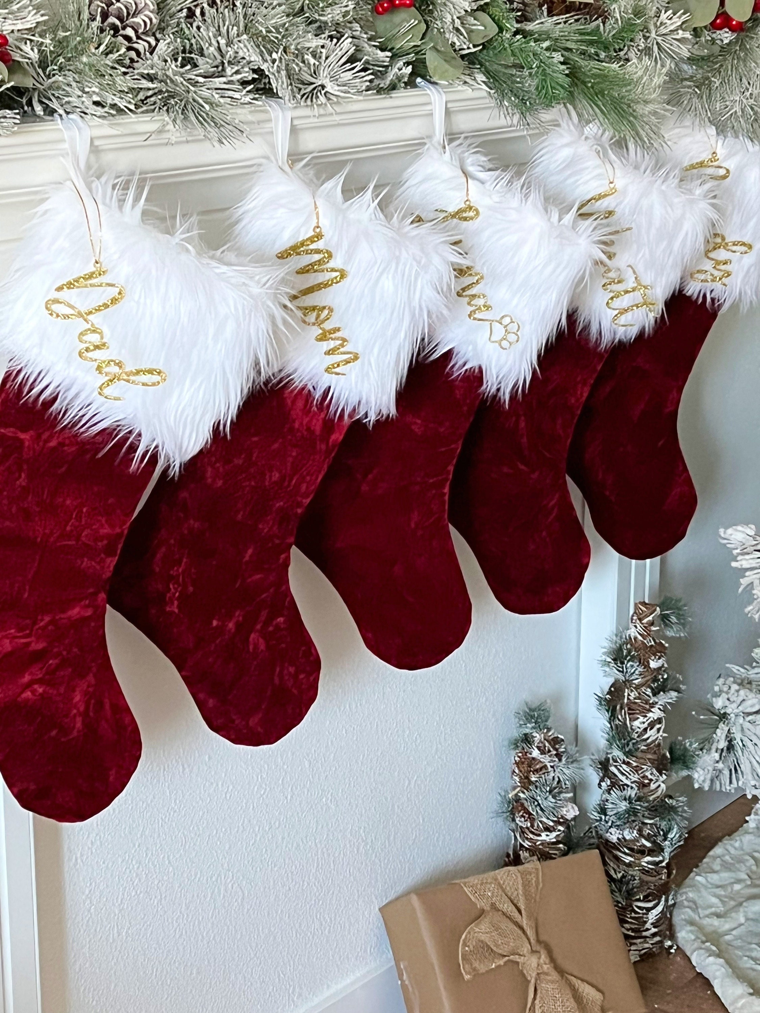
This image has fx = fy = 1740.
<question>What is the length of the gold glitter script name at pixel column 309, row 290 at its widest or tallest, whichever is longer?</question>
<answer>around 0.5 ft</answer>
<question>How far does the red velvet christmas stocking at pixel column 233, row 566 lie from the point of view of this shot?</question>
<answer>around 5.0 ft</answer>
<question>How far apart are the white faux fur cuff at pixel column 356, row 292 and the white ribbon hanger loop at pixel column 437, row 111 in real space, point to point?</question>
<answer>around 0.6 ft</answer>
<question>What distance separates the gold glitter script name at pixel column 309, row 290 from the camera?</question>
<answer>around 4.7 ft</answer>
